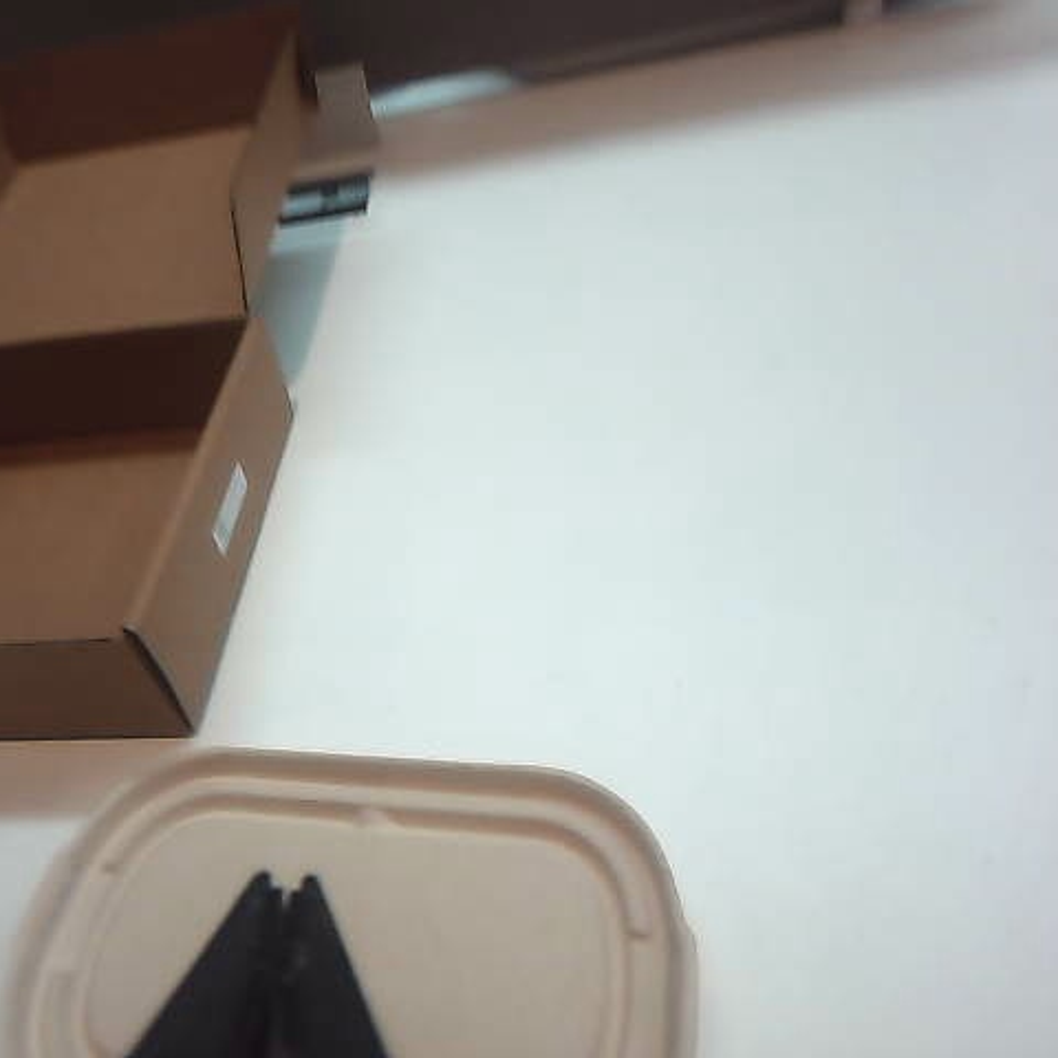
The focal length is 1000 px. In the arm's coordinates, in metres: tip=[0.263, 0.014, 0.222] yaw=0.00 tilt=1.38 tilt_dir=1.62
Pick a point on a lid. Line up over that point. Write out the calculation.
Lid: at (547, 904)
Going straight down, the gripper lands: below the picture
Gap right in the picture ≈ 0.012 m
Gap up in the picture ≈ 0.099 m
Picture right, in the arm's axes = (cos(yaw), sin(yaw)) = (cos(0.00), sin(0.00)) = (1.000, 0.000)
Picture up, in the arm's axes = (-sin(yaw), cos(yaw)) = (0.000, 1.000)
Move = gap right · picture right + gap up · picture up = 0.012 · (1.000, 0.000) + 0.099 · (0.000, 1.000) = (0.012, 0.099) m
Goal = tip + move = (0.263, 0.014) + (0.012, 0.099) = (0.275, 0.113) m
Distance to move = √(0.012² + 0.099²) = 0.100 m
Lined up before the move (within 0.02 m)? 0.100 ≥ 0.02, so no
